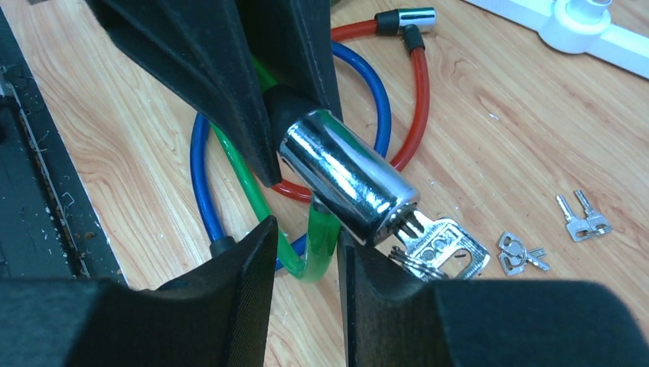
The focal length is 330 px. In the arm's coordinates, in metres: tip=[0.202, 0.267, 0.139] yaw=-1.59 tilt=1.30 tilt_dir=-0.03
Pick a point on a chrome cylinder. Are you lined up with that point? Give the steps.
Chrome cylinder: pixel (359, 186)
Spot straight below the gripper: (308, 224)
Offset right in the image ≈ 0.013 m
Offset up in the image ≈ -0.009 m, ignoring height (the point only appears above the landing spot because of the viewpoint)
Image right, in the arm's axes = (cos(yaw), sin(yaw)) = (cos(-1.59), sin(-1.59)) = (-0.019, -1.000)
Image up, in the arm's axes = (-sin(yaw), cos(yaw)) = (1.000, -0.019)
Move = offset right * image right + offset up * image up = 0.013 * (-0.019, -1.000) + (-0.009) * (1.000, -0.019) = (-0.009, -0.013) m
Goal = tip + move = (0.202, 0.267) + (-0.009, -0.013) = (0.193, 0.254) m
Length of the move = sqrt((-0.009)^2 + (-0.013)^2) = 0.016 m
Lined up (within 0.02 m)? 0.016 < 0.02, so yes
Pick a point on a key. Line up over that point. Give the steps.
Key: pixel (578, 225)
Spot straight below the gripper: (308, 224)
Offset right in the image ≈ 0.225 m
Offset up in the image ≈ 0.037 m
Image right, in the arm's axes = (cos(yaw), sin(yaw)) = (cos(-1.59), sin(-1.59)) = (-0.019, -1.000)
Image up, in the arm's axes = (-sin(yaw), cos(yaw)) = (1.000, -0.019)
Move = offset right * image right + offset up * image up = 0.225 * (-0.019, -1.000) + 0.037 * (1.000, -0.019) = (0.033, -0.226) m
Goal = tip + move = (0.202, 0.267) + (0.033, -0.226) = (0.235, 0.041) m
Length of the move = sqrt(0.033^2 + (-0.226)^2) = 0.228 m
Lined up already (within 0.02 m)? 0.228 >= 0.02, so no
